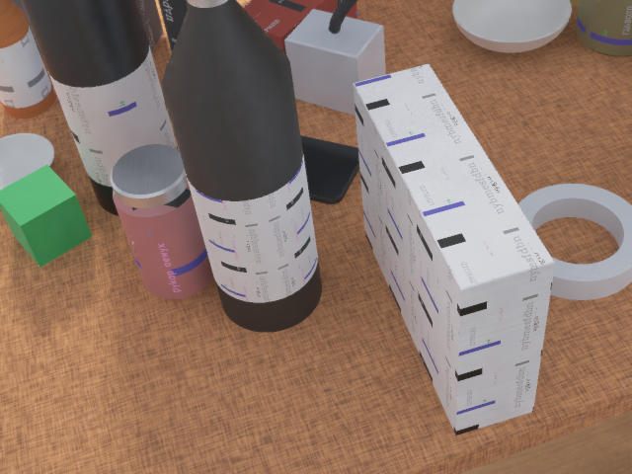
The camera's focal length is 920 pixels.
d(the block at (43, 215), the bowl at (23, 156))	0.157 m.
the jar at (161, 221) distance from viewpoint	0.718 m.
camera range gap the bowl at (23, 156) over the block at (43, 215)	0.131 m.
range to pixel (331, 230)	0.833 m.
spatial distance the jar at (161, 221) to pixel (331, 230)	0.177 m.
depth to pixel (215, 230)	0.682 m.
